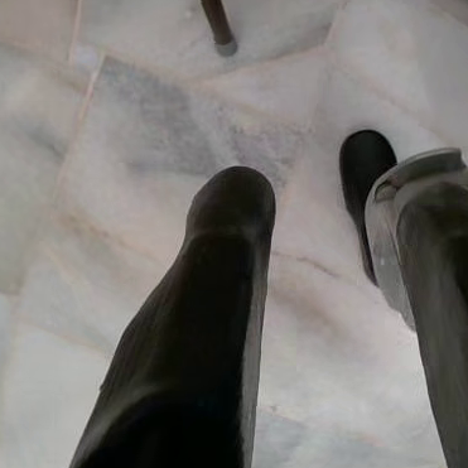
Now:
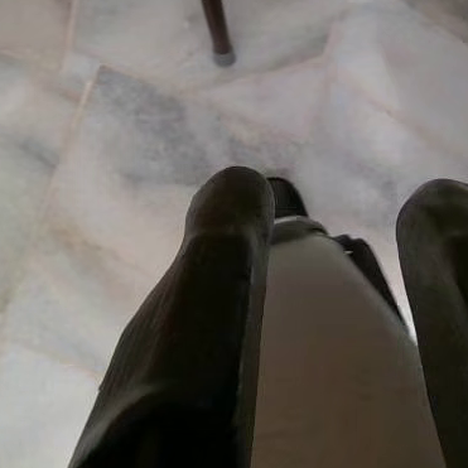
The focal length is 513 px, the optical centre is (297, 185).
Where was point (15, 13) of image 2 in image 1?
[24, 4]
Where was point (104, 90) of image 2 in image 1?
[109, 80]
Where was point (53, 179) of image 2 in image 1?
[62, 167]
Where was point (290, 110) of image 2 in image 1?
[293, 99]
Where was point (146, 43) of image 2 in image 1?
[150, 33]
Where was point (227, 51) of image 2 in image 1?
[229, 40]
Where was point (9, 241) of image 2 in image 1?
[22, 227]
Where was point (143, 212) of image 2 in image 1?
[148, 200]
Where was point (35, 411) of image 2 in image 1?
[49, 389]
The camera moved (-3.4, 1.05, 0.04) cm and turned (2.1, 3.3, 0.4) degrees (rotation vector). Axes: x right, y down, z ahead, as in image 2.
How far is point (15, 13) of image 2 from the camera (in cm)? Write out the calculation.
In image 1: (24, 4)
Lens distortion: small
With the camera's turn undone = (24, 4) rotated by (-2.1, -3.3, -0.4) degrees = (-13, 21)
Disparity in x = -13 - 15 = -28 px
Pixels from centre = -13 - 297 = -310 px
Depth = (focal length * move right - pixels from centre * move ahead) / disparity = (513 * (-3.4) - (-310) * 0.04) / (-28) = (-1744.2 - (-12.4)) / (-28) = -1731.8 / (-28) = 61.9 cm
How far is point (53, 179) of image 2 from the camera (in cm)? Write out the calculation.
In image 1: (62, 167)
Lens distortion: small
With the camera's turn undone = (62, 167) rotated by (-2.1, -3.3, -0.4) degrees = (25, 187)
Disparity in x = 25 - 53 = -28 px
Pixels from centre = 25 - 297 = -272 px
Depth = (focal length * move right - pixels from centre * move ahead) / disparity = (513 * (-3.4) - (-272) * 0.04) / (-28) = (-1744.2 - (-10.88)) / (-28) = -1733.32 / (-28) = 61.9 cm
